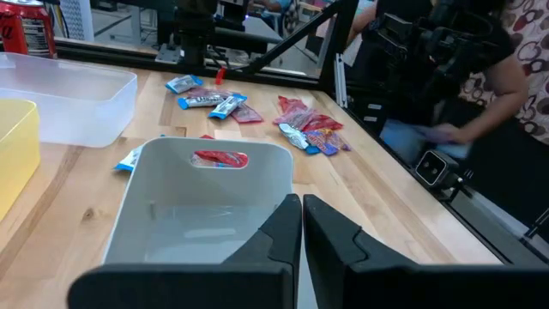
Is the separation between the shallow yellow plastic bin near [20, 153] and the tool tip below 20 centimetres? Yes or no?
No.
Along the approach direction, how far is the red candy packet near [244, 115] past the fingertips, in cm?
42.4 centimetres.
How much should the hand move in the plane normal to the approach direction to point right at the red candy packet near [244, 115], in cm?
7.2 centimetres to the left, 5.0 centimetres down.
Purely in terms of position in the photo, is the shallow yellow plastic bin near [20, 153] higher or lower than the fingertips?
Higher.
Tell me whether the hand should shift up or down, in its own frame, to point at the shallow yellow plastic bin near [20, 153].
Down.
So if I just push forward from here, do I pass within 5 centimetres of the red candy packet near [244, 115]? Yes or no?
No.
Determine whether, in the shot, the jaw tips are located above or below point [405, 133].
Below.
